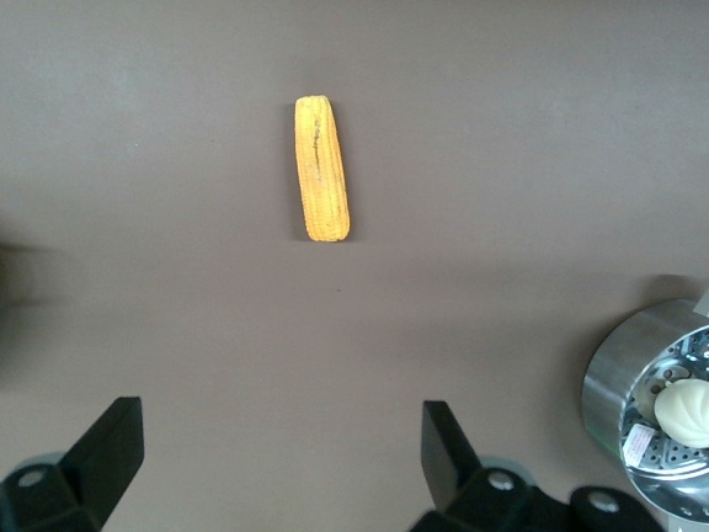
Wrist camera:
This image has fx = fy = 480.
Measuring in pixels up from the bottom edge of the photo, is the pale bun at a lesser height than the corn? yes
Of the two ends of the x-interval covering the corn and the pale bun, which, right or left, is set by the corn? left
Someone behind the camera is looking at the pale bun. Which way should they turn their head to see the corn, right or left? left
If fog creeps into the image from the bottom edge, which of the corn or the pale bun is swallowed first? the pale bun
